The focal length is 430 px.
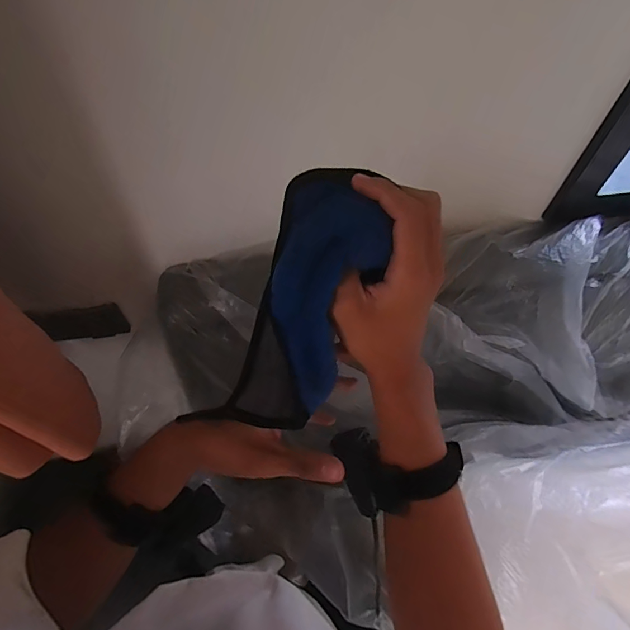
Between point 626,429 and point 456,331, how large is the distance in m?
0.42

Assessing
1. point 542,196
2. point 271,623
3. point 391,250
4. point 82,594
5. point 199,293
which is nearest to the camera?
point 391,250

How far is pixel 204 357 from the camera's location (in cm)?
60.7

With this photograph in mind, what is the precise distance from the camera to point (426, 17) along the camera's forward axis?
609mm

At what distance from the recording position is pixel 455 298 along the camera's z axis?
1.981ft

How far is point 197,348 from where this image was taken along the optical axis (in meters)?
0.60

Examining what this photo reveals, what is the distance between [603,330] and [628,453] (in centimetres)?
18.7

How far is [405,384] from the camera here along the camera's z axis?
1.015 feet

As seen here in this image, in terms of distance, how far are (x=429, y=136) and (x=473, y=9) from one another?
0.558 ft

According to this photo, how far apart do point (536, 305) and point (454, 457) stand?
329mm

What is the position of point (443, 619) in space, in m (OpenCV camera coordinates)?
(0.090, 0.213, 0.298)

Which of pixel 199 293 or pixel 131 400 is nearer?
pixel 199 293

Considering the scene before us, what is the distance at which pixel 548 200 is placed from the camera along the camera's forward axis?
639 mm

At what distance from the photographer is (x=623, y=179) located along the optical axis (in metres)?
0.65

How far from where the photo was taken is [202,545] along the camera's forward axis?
794mm

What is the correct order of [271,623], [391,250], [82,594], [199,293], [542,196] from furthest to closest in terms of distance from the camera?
[542,196] → [199,293] → [271,623] → [82,594] → [391,250]

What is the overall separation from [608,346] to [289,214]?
63.6 cm

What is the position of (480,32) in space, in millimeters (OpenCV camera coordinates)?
(230, -394, 593)

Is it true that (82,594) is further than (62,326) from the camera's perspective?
No

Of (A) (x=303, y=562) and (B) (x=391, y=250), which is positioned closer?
(B) (x=391, y=250)

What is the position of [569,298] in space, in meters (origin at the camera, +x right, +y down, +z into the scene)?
(0.342, -0.022, 0.571)

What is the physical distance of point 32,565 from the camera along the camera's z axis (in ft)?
1.15

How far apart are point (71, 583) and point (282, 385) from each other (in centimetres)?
25.9
